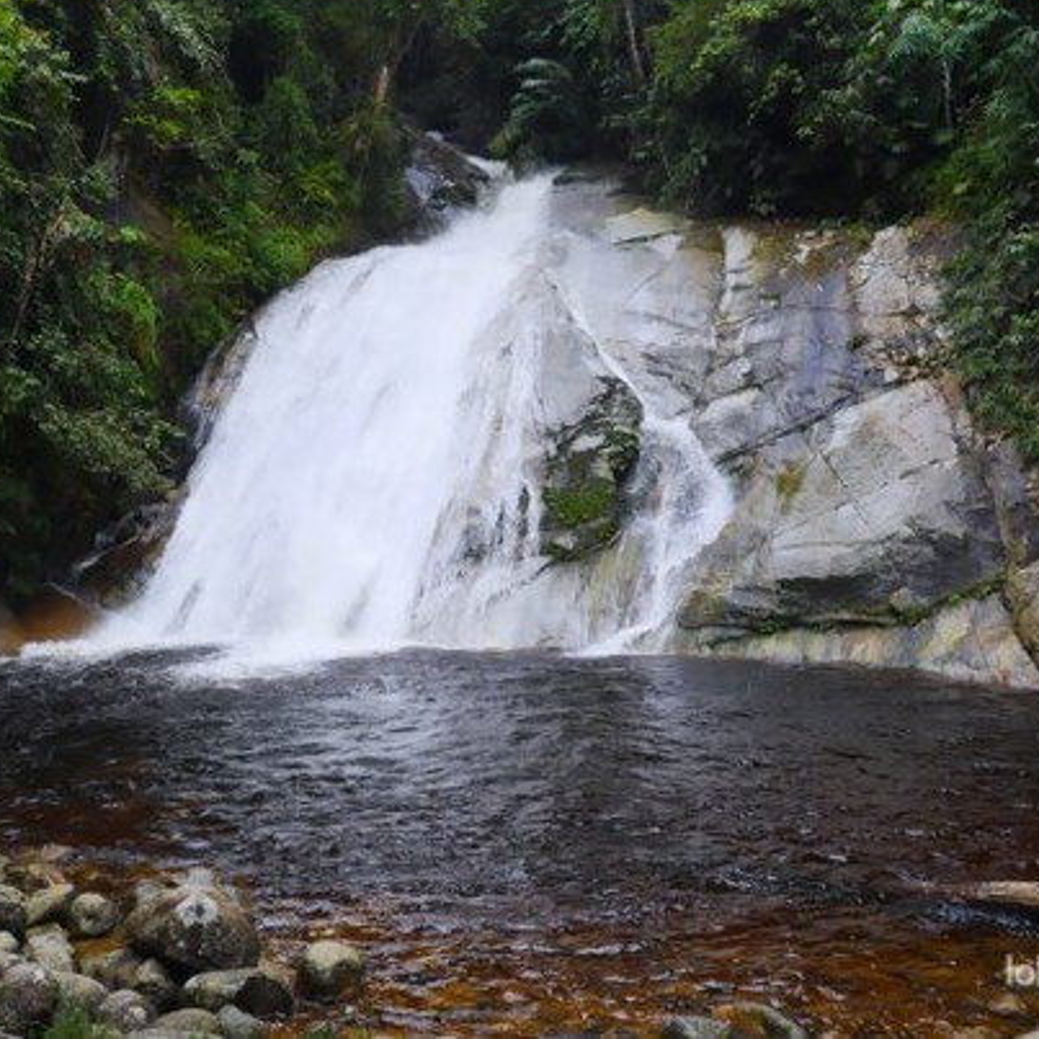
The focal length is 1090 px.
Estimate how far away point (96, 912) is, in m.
4.828
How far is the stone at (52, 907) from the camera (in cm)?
489.5
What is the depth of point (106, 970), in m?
4.316
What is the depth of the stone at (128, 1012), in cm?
395.9
